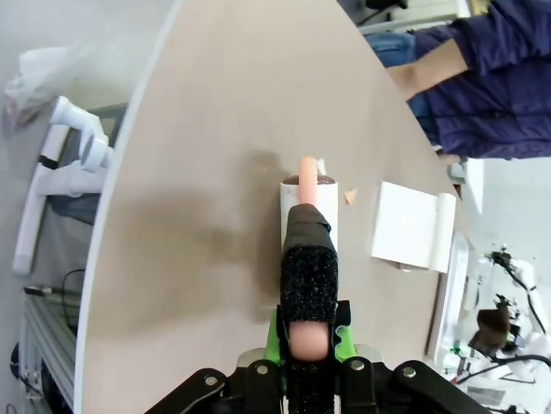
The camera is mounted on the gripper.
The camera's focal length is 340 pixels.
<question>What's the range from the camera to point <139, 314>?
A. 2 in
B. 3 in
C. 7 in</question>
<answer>C. 7 in</answer>
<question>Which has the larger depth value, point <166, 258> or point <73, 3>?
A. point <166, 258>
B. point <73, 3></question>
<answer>B. point <73, 3></answer>
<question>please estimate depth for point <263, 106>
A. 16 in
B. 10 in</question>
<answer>B. 10 in</answer>
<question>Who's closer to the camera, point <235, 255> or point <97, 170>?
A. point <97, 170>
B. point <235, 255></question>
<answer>B. point <235, 255></answer>
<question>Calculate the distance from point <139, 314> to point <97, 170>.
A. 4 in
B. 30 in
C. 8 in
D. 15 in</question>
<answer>C. 8 in</answer>
